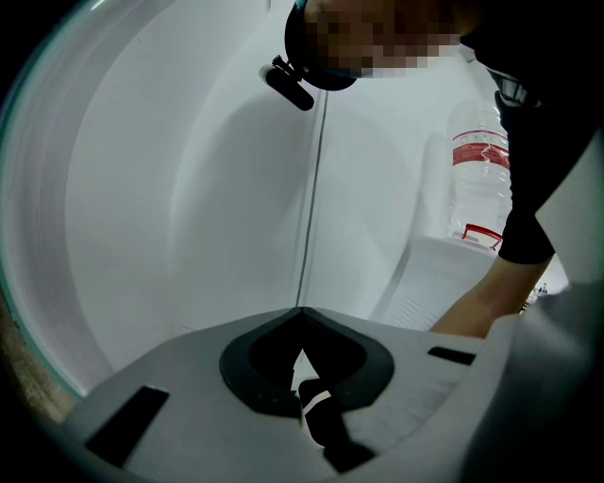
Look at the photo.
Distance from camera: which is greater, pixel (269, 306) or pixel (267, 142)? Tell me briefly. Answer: Measured from the camera, the farther of pixel (269, 306) and pixel (267, 142) is pixel (269, 306).
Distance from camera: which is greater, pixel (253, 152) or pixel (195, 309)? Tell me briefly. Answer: Measured from the camera, the farther of pixel (253, 152) and pixel (195, 309) is pixel (195, 309).
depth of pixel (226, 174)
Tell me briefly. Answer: Looking through the camera, pixel (226, 174) is about 240 millimetres away.
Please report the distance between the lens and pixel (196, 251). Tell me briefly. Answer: The distance from the camera to pixel (196, 251) is 259 millimetres.
